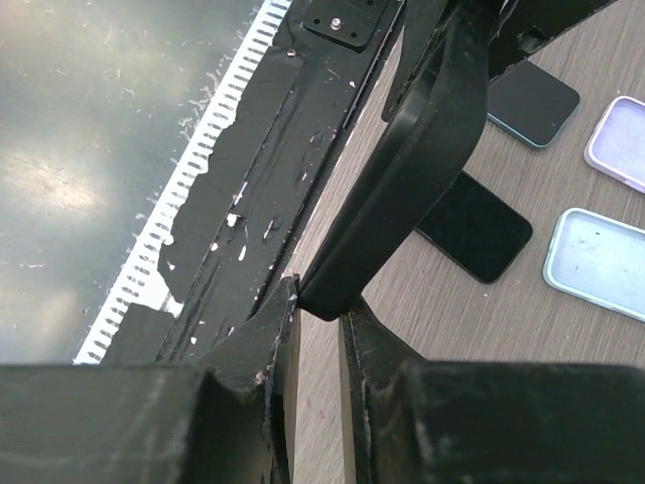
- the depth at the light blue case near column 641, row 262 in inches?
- 14.9 inches.
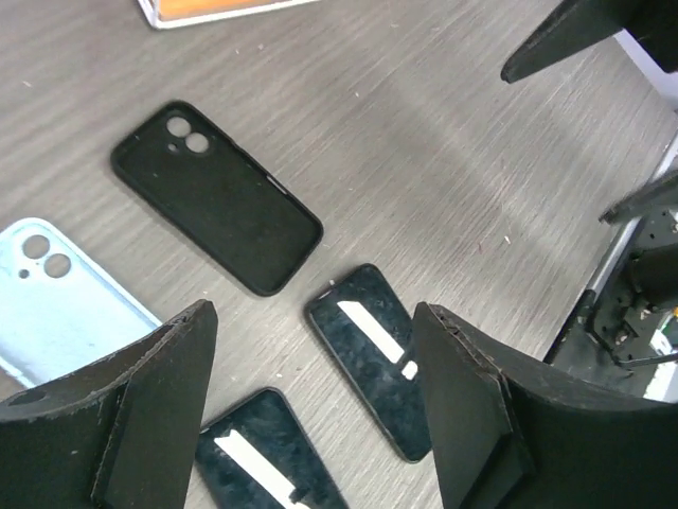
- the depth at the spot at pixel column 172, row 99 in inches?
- 13.4 inches.
